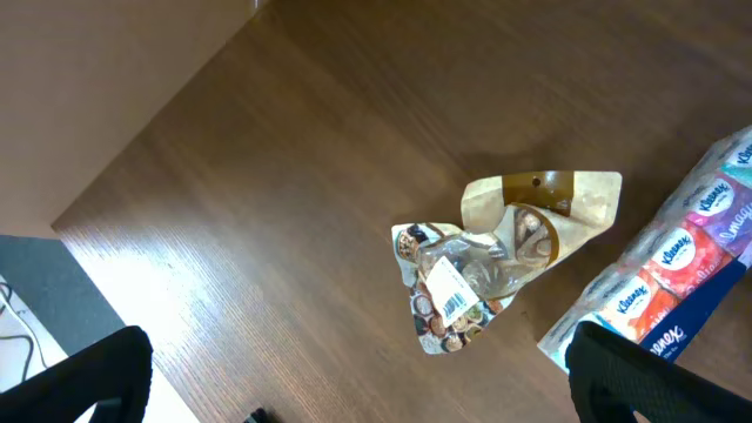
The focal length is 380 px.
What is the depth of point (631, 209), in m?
0.38
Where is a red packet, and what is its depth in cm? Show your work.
Pixel: (687, 259)
Endpoints: (662, 284), (709, 237)
Size in the image = √((709 - 662)² + (284 - 237)²) = 66 px
Real size ≈ 5.5 cm
Depth = focal length · real size / size in the image = 380 · 5.5 / 66 = 31.7 cm
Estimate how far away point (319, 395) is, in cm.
39.3
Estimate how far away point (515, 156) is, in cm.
40.8
